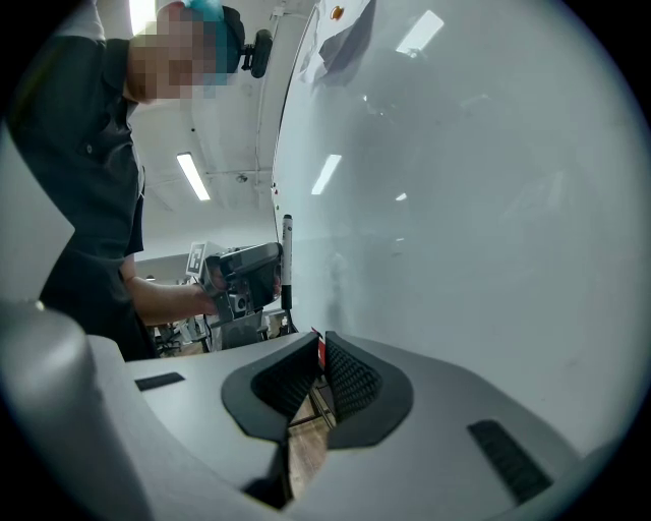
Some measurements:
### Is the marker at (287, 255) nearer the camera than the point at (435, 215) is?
no

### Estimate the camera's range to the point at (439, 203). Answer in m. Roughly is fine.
0.08 m

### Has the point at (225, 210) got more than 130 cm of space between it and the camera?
yes

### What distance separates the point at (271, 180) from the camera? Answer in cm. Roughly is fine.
257 cm

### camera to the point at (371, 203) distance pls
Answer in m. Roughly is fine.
0.15 m

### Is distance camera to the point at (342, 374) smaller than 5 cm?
no

